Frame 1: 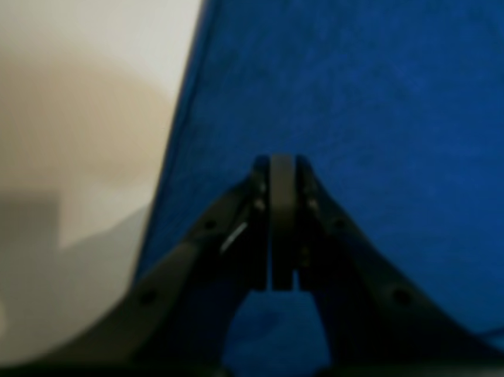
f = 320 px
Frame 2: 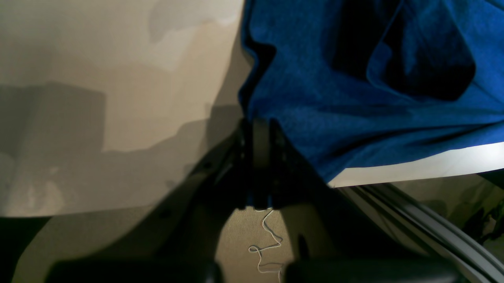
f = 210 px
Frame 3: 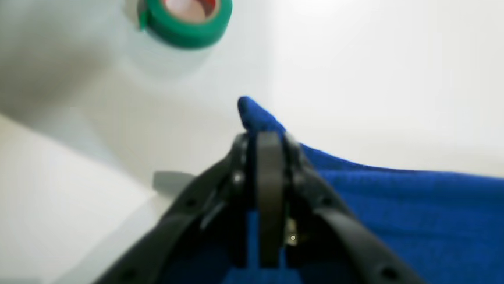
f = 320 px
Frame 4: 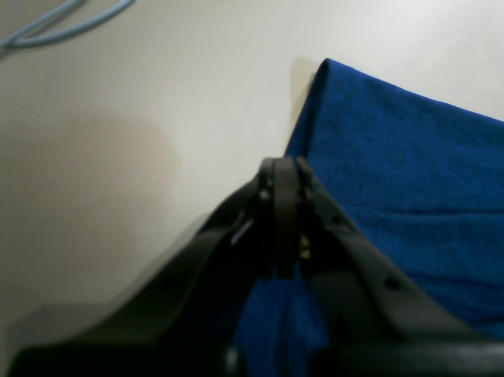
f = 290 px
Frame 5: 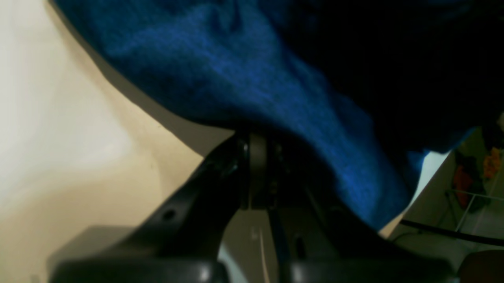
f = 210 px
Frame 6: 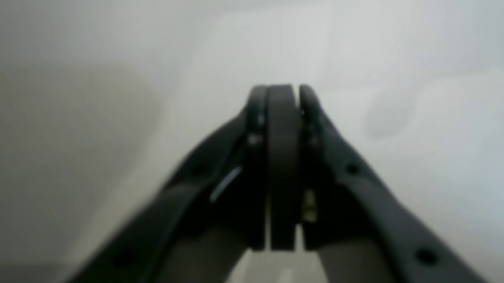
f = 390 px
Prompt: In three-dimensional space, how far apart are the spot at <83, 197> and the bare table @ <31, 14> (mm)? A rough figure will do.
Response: 77

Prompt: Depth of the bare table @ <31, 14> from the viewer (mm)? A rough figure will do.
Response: 161

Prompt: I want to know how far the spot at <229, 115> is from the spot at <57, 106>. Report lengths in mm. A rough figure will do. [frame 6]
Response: 69

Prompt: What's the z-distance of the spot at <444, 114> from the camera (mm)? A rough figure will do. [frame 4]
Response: 178

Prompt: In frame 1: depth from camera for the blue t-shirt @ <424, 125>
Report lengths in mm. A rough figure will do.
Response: 161

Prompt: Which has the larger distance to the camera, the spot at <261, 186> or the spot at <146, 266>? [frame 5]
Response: spot at <261, 186>

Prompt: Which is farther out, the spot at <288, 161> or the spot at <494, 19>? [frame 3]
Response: spot at <494, 19>

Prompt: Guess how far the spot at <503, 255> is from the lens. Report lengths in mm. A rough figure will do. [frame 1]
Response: 186

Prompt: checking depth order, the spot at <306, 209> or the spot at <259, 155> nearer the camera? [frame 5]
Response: spot at <306, 209>

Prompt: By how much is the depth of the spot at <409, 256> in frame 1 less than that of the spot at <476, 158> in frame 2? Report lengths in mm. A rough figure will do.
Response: 65

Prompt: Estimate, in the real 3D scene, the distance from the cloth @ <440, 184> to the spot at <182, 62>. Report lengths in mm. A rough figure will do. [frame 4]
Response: 182

